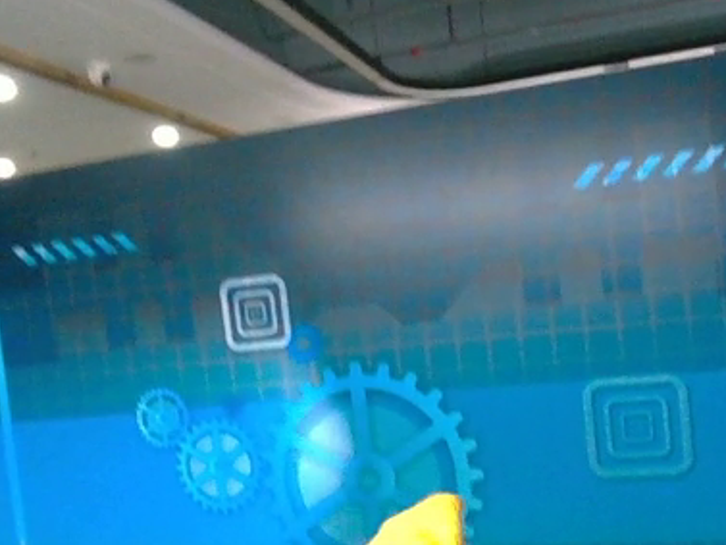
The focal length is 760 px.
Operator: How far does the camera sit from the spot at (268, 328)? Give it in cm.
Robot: It's 96.8 centimetres away.
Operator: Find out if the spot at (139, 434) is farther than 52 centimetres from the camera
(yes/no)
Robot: yes
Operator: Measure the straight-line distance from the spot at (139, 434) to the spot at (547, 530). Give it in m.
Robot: Just about 0.555 metres.
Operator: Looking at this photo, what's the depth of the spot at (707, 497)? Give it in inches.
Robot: That's 30.7 inches.
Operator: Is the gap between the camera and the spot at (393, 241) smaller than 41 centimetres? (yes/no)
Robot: no
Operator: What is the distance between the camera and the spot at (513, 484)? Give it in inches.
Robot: Close to 33.8 inches.
